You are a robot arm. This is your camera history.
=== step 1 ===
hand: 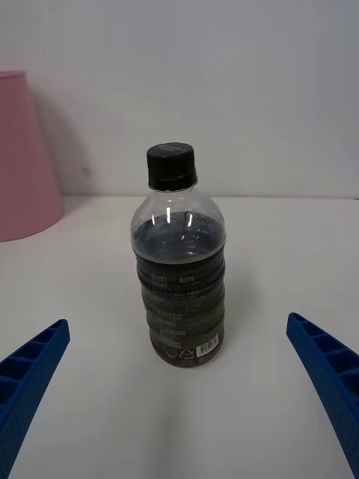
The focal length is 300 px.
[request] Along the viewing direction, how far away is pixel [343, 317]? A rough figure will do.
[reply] 290 millimetres
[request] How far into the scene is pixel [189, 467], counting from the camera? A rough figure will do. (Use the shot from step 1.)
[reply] 196 millimetres
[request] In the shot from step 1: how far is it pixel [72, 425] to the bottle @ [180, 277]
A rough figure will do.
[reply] 145 millimetres
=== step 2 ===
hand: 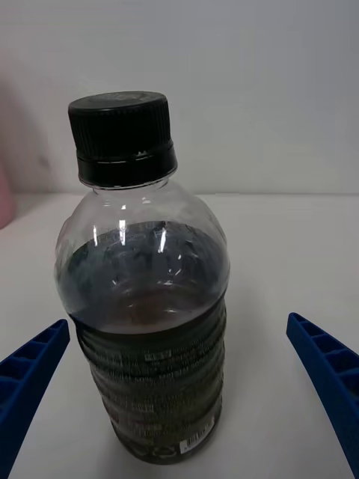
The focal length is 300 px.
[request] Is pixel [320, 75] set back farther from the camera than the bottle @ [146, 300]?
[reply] yes
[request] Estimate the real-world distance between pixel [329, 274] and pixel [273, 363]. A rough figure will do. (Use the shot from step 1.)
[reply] 146 millimetres
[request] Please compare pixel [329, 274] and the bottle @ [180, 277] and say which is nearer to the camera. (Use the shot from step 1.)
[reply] the bottle @ [180, 277]
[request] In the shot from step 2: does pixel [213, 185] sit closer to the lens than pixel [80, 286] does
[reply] no
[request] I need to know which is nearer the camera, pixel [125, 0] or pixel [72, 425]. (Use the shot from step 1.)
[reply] pixel [72, 425]
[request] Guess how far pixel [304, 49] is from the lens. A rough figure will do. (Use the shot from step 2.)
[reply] 328 millimetres
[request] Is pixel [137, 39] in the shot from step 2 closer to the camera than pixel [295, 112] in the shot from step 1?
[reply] yes
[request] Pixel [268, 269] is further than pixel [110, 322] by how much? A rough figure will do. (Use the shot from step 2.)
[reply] 193 millimetres
